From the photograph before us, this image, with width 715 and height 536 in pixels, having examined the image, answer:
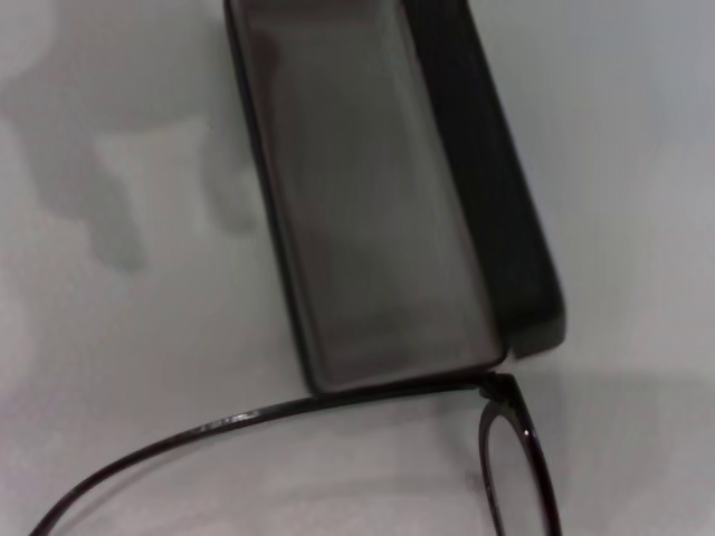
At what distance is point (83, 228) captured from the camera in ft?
0.773

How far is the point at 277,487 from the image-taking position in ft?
0.730

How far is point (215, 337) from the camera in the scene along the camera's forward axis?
0.233 m

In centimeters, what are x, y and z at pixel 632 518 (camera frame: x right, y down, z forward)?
(9.6, 8.9, 24.4)

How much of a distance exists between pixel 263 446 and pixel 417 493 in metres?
0.055

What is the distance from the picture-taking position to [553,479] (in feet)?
0.795

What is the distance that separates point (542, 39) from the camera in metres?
0.306

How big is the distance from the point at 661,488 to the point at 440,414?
0.087m

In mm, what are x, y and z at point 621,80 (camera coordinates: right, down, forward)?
(116, -85, 308)

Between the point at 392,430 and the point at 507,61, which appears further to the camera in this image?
the point at 507,61

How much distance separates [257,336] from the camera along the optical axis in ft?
0.776

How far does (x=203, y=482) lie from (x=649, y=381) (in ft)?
0.556

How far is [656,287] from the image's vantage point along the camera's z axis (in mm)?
278

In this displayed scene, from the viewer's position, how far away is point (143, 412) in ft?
0.725

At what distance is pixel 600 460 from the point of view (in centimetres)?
24.9

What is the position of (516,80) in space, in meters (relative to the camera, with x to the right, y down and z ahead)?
(0.066, -0.082, 0.296)

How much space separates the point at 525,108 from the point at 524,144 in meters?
0.017

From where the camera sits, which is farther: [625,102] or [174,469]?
[625,102]

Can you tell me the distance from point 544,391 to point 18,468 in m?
0.179

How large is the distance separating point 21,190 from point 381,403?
145mm
